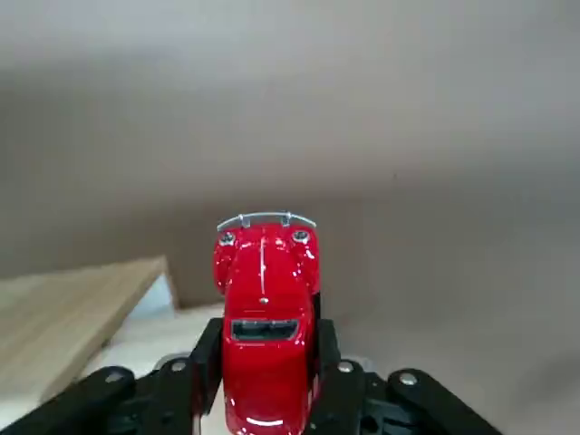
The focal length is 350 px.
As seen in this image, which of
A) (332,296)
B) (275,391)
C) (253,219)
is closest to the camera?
(275,391)

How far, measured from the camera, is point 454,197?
0.371 metres

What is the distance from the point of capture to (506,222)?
1.240 ft

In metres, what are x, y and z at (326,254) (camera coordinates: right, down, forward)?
(0.039, 0.035, 0.391)

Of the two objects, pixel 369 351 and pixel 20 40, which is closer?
pixel 20 40

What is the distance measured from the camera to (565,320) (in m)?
0.412

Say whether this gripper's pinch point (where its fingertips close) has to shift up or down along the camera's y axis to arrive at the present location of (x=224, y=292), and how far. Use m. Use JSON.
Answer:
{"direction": "up", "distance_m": 0.021}

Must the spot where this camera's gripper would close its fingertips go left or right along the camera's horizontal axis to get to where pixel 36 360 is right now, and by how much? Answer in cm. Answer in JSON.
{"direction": "left", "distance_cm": 15.6}

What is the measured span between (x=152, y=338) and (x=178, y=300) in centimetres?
8.7

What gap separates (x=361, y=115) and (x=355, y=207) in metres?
0.094

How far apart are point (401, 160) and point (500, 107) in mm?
108

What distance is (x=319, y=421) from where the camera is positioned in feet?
0.250

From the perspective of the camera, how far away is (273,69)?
33.7 cm

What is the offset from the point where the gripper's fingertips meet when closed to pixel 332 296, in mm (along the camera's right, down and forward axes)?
(55, 35, 250)

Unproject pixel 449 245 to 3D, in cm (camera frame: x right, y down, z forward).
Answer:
(17.5, 2.5, 38.6)

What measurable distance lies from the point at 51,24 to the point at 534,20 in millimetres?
450

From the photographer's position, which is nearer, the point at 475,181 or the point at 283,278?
the point at 283,278

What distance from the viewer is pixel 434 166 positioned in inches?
14.25

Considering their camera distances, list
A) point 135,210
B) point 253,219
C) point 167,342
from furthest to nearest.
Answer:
point 135,210 > point 167,342 > point 253,219

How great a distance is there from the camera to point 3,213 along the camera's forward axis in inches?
15.06

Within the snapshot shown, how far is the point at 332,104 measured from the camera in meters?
0.346

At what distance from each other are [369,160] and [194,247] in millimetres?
211

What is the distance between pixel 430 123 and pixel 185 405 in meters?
0.344

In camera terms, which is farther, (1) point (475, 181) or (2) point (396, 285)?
(2) point (396, 285)

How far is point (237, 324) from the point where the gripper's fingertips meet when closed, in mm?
35

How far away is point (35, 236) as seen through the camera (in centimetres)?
38.9

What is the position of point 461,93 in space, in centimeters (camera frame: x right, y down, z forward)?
(16.6, -12.6, 34.1)
